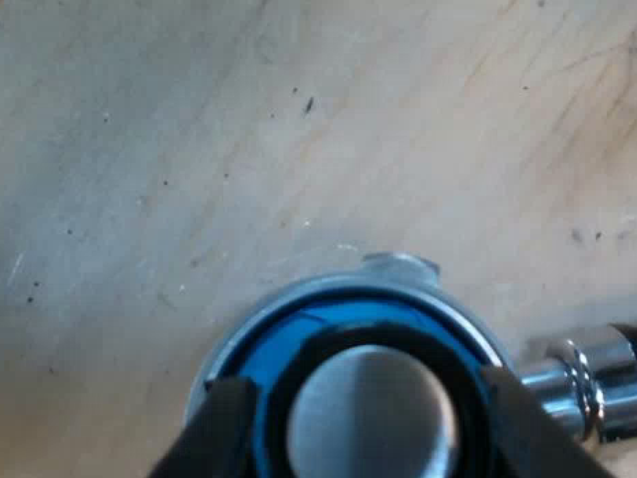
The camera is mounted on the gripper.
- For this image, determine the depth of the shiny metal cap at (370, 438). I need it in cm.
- Its depth is about 8.5 centimetres.
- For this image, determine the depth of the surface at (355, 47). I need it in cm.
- Its depth is about 17.6 centimetres.
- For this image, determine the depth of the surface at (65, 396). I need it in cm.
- Its depth is about 15.8 centimetres.
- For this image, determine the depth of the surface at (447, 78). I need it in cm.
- Its depth is about 17.8 centimetres.
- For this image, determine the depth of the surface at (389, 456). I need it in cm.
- Its depth is about 8.5 centimetres.
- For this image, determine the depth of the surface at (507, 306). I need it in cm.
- Its depth is about 17.3 centimetres.
